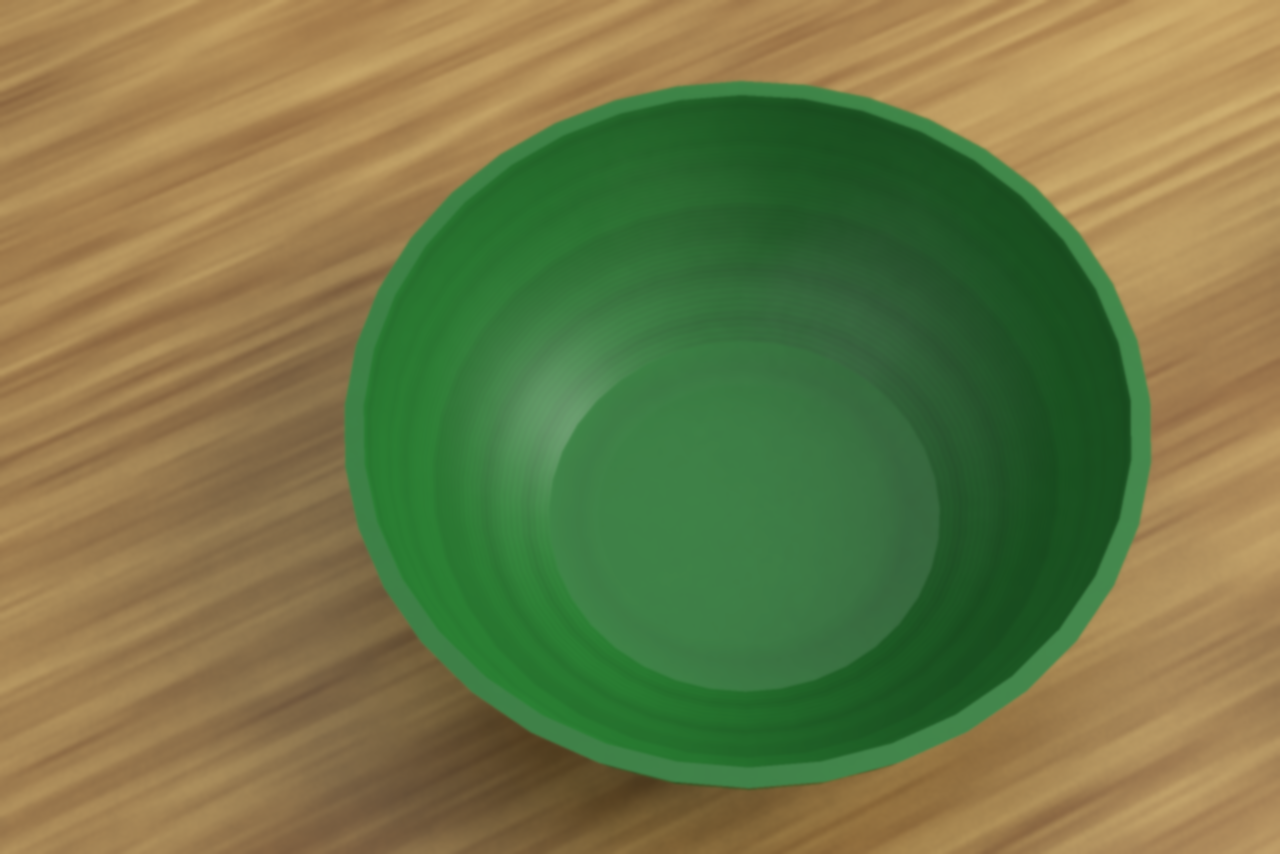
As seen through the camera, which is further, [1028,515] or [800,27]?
[800,27]

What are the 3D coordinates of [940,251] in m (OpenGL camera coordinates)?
(0.051, 0.030, -0.371)

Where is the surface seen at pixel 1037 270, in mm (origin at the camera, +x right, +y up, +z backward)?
(65, 26, -357)

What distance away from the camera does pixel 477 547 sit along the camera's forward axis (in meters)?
0.36

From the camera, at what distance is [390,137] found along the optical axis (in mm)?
415

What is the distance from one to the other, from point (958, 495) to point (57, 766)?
155 mm

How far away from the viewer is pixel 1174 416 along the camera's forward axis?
0.38 metres

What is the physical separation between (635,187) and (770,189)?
0.92 inches

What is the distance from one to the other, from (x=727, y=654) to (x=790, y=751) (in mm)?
30

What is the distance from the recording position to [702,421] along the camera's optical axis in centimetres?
37.8

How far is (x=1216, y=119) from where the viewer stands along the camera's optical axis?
41.0 cm

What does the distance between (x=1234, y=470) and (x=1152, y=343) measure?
0.091 ft

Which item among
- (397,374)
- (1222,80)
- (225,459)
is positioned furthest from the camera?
(1222,80)

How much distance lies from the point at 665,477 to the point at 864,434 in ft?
0.12

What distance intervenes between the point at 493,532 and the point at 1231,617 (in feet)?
0.40

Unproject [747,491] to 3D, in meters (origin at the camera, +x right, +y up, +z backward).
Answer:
(0.018, -0.011, -0.372)

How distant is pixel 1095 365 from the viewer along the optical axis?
34.7 cm

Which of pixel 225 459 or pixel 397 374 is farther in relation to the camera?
pixel 225 459

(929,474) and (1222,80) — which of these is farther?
(1222,80)

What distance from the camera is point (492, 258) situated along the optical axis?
367 millimetres

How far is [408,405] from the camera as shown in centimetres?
35.3

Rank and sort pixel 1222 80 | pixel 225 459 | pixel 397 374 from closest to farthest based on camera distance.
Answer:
1. pixel 397 374
2. pixel 225 459
3. pixel 1222 80

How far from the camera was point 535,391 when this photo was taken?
375 mm
